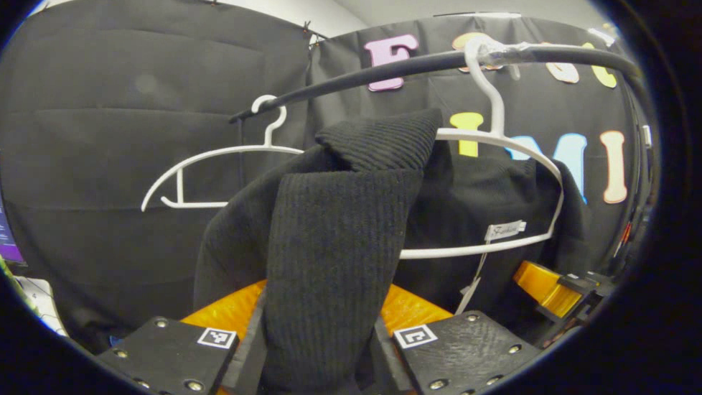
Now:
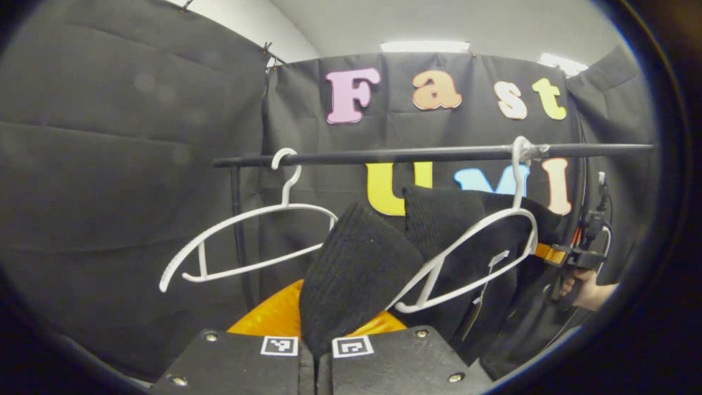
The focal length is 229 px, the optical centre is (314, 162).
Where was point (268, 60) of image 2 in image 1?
[310, 37]
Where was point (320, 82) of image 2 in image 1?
[360, 52]
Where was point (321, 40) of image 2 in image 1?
[372, 16]
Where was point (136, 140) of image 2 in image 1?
[180, 114]
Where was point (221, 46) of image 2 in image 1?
[259, 28]
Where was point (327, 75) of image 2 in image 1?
[366, 44]
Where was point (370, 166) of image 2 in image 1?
hidden
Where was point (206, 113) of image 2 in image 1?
[247, 89]
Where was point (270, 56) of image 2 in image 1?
[311, 33]
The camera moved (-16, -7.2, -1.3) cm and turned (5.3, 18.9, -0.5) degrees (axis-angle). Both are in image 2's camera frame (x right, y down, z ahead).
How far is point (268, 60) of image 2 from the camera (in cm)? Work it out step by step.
Match in image 1: (310, 37)
Lens distortion: too large to triangulate
Depth ≈ 141.9 cm
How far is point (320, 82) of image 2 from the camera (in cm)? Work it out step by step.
Match in image 1: (360, 52)
Lens distortion: too large to triangulate
Depth ≈ 123.1 cm
